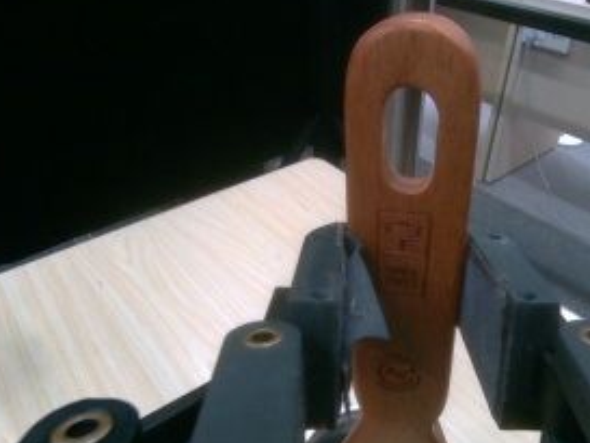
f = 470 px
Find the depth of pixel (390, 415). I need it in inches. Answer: 4.3
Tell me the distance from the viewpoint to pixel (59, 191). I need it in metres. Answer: 1.062
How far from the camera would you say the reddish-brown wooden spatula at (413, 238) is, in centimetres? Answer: 9.2
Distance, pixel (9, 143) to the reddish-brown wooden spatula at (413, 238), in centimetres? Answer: 103.8
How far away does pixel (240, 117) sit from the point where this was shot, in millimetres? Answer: 1258
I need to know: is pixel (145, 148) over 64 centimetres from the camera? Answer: Yes.
